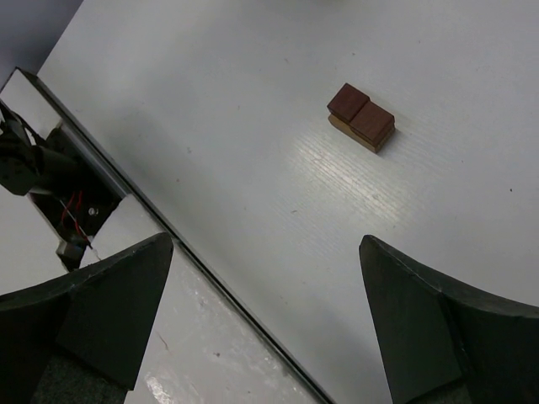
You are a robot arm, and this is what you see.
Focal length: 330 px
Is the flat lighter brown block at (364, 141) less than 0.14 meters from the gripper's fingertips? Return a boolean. false
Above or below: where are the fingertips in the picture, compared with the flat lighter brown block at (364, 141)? below
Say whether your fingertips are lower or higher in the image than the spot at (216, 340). higher
